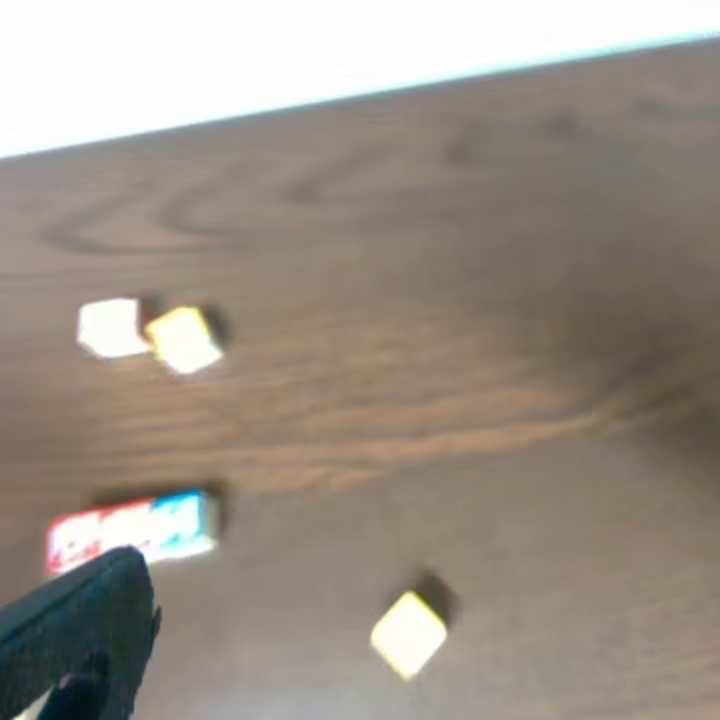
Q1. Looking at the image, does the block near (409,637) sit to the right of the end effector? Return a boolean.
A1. false

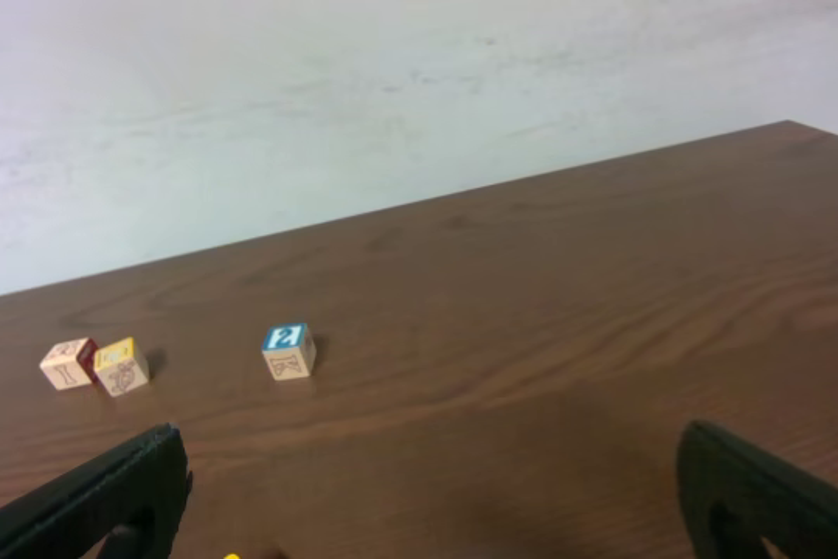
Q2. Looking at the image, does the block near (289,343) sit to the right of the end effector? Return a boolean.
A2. false

